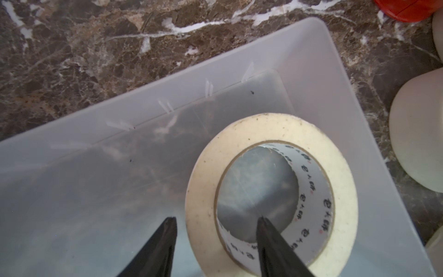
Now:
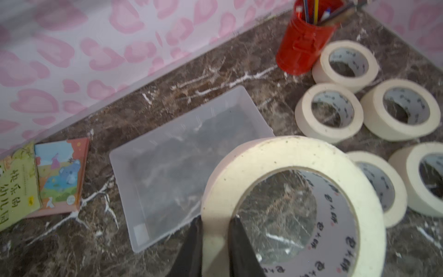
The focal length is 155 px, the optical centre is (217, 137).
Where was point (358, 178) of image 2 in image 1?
moved
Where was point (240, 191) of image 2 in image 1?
moved
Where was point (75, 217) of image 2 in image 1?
out of view
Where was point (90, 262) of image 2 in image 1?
out of view
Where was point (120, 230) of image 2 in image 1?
out of view
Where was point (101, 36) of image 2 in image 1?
out of view
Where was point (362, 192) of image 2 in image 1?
moved
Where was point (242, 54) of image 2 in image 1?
out of view
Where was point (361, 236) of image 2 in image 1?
moved
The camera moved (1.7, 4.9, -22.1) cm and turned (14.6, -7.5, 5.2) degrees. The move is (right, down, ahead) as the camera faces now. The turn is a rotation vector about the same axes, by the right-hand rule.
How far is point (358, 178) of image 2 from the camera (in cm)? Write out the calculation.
Same point in image 1: it moved, so can't triangulate
Depth ≈ 9.1 cm
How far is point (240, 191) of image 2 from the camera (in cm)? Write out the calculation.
Same point in image 1: it moved, so can't triangulate
Depth ≈ 8.6 cm
